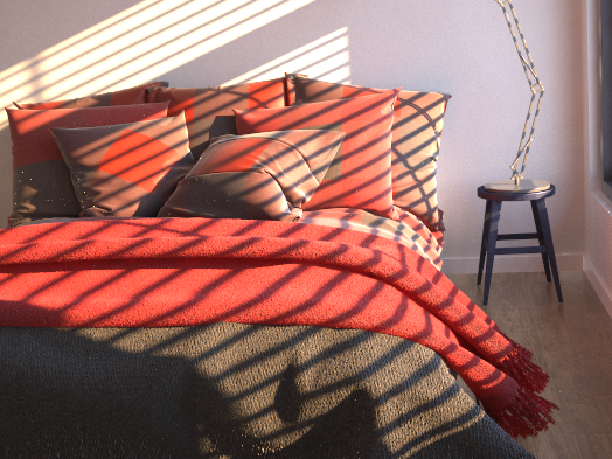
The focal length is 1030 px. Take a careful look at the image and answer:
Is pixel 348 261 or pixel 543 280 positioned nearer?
pixel 348 261

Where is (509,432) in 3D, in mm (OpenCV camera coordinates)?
(576, 575, 2979)

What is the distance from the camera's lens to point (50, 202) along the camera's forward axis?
4.43m

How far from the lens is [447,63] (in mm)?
4893

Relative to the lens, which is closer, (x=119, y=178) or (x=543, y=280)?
(x=119, y=178)

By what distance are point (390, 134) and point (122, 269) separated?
1.62m

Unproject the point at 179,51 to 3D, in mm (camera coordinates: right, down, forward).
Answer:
(-621, -870, 5024)

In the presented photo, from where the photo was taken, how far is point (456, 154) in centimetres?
498

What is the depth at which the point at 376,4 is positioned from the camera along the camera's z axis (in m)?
4.87

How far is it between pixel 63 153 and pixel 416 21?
1755 millimetres

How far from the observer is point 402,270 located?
3.09 m

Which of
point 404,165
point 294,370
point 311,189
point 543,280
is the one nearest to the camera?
point 294,370

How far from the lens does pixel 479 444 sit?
272 cm

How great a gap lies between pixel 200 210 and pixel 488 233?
129cm

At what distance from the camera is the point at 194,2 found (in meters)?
4.97

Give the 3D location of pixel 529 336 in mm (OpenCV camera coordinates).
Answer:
(866, 416, 4076)

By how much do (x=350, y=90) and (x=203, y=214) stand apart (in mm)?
1057

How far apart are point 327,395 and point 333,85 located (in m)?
2.24

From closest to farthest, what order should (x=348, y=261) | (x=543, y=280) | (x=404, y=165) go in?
1. (x=348, y=261)
2. (x=404, y=165)
3. (x=543, y=280)

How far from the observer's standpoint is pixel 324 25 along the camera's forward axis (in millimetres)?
4919

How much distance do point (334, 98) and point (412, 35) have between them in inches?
21.5

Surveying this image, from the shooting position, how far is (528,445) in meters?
3.09
